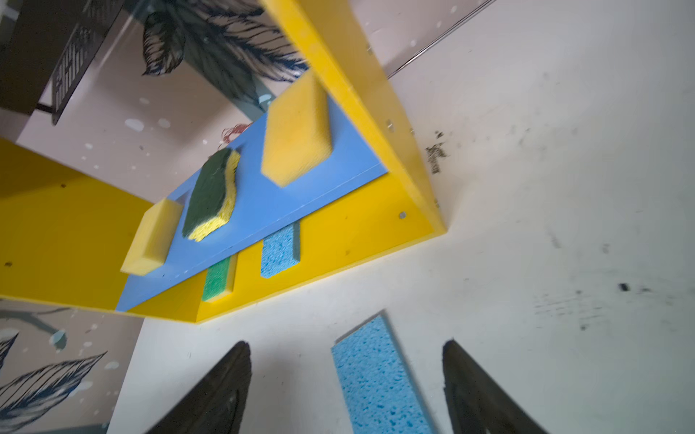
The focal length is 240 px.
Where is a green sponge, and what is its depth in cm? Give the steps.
Pixel: (213, 196)
Edges: (202, 238), (226, 148)
Size in the image = √((226 - 202)² + (238 - 148)²) = 93 px
Physical size ≈ 11.7 cm
Distance = focal length · physical size / size in the image = 240 · 11.7 / 93 = 30.2 cm
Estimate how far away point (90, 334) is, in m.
0.618
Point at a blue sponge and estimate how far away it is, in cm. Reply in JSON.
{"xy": [384, 405], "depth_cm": 23.7}
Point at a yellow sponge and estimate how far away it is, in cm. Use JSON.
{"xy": [298, 145], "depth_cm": 21.6}
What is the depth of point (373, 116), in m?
0.156
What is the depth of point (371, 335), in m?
0.271
